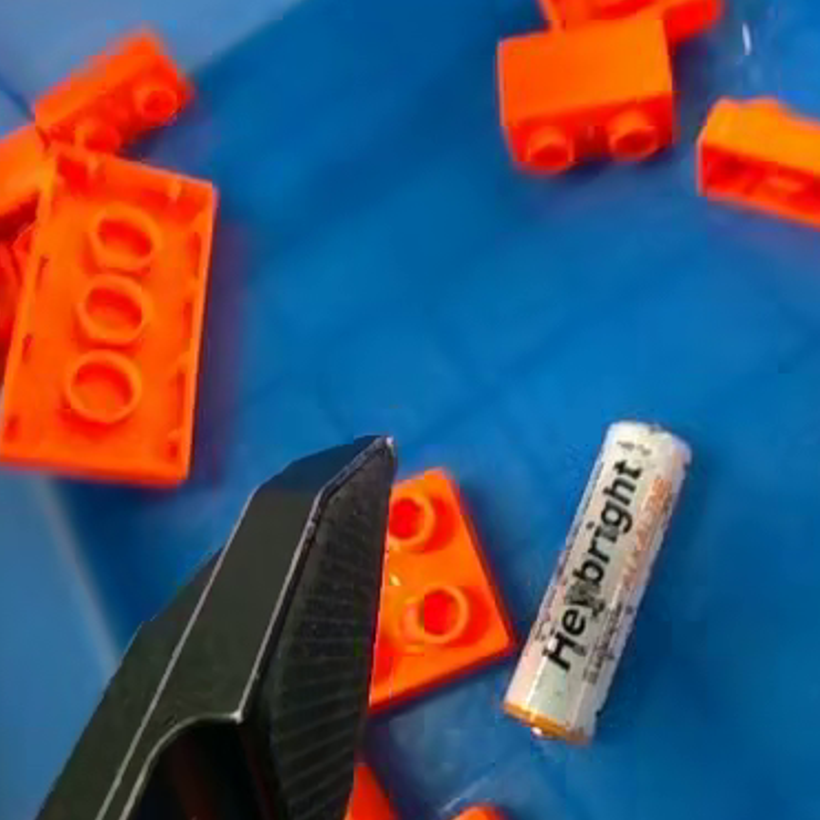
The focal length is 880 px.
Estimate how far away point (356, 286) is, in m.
0.168
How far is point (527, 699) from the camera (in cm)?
12.8
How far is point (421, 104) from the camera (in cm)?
18.2
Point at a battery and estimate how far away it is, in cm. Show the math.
Location: (555, 695)
Edge pixels: (541, 734), (656, 428)
Size in pixels = sqrt((656 - 541)^2 + (734 - 428)^2) = 327 px
Physical size ≈ 5.0 cm
Distance from the camera = focal length * physical size / size in pixels = 880 * 5.0 / 327 = 13.5 cm
